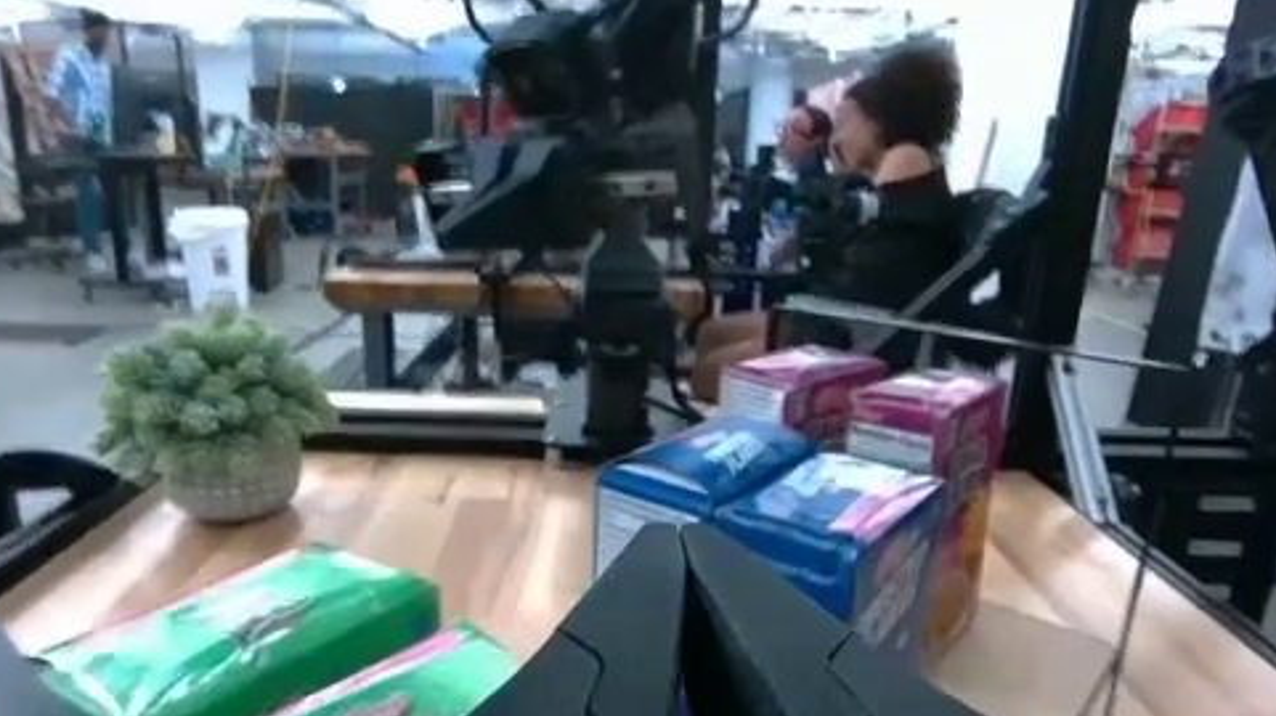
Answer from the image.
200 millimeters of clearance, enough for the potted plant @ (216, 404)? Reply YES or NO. YES
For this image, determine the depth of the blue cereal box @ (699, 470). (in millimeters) It's roughly 259 millimeters from the lens.
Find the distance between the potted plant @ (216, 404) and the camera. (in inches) Somewhere near 21.9 inches.
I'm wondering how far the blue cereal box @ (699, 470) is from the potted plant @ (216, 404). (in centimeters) Around 41.0 centimeters.
